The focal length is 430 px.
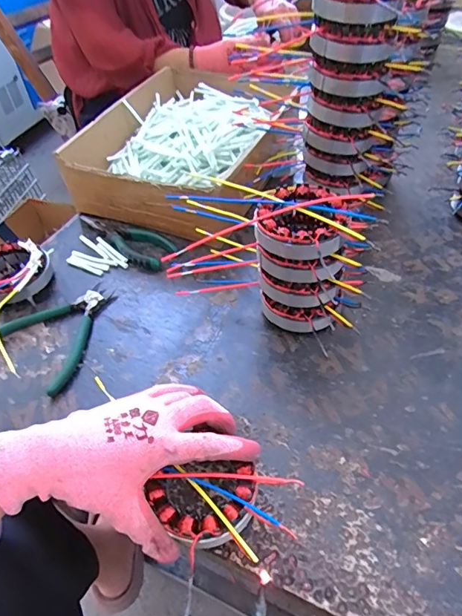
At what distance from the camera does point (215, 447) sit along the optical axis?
1.034 feet

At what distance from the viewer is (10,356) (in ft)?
1.528

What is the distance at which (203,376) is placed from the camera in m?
0.435

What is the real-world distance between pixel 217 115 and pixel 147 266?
291 millimetres

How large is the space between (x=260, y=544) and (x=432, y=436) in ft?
0.584

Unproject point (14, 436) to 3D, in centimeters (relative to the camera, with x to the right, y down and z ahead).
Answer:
(-14.7, 8.7, 29.3)

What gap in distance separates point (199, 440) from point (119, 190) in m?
0.377

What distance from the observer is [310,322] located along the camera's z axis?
0.443 metres

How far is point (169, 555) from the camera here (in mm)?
304

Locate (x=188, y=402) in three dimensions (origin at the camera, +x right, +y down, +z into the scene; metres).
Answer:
(-0.033, 0.074, 0.334)

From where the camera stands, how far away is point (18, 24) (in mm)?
1160

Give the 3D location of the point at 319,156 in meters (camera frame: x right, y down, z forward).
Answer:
(0.109, -0.186, 0.541)

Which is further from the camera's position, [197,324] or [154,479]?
[197,324]

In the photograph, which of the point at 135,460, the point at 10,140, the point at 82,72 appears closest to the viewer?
the point at 135,460

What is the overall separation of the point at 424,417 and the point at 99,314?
35.8cm

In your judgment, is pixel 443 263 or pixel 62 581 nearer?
pixel 62 581

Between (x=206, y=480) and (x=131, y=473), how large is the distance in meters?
0.064

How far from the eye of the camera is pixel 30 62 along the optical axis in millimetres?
1138

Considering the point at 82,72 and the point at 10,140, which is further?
the point at 10,140

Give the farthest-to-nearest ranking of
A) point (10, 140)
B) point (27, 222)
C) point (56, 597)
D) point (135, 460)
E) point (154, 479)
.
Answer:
point (10, 140) > point (27, 222) > point (56, 597) > point (154, 479) > point (135, 460)

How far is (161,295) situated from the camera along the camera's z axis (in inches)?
20.44

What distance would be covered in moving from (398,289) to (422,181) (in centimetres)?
24.8

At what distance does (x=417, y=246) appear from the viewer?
0.560 meters
